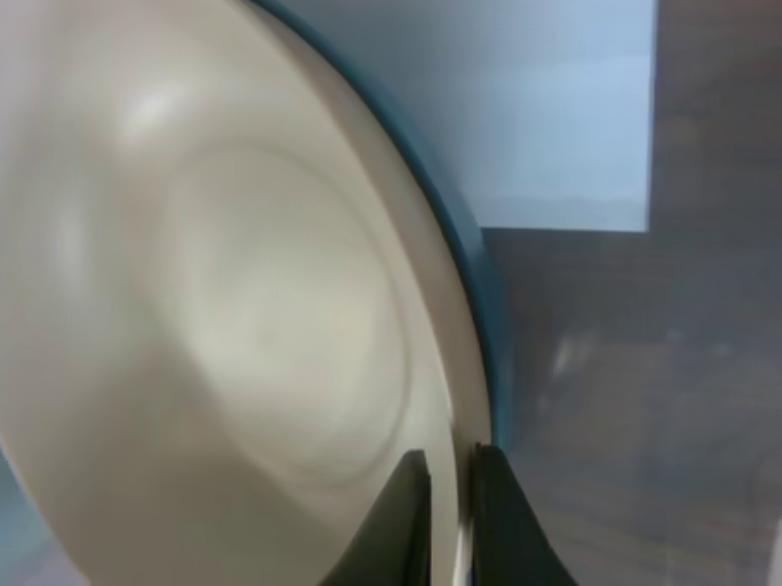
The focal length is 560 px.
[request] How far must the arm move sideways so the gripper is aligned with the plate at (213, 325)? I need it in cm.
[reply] Just about 8.4 cm left.
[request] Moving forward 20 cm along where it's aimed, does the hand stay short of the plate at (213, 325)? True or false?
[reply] False
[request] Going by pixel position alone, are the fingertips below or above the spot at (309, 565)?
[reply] In the picture, the fingertips are above the spot at (309, 565).
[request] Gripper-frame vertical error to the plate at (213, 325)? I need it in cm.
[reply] It's 3.3 cm down in the gripper's frame.
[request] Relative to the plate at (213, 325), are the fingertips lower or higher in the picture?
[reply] The fingertips are lower in the picture.
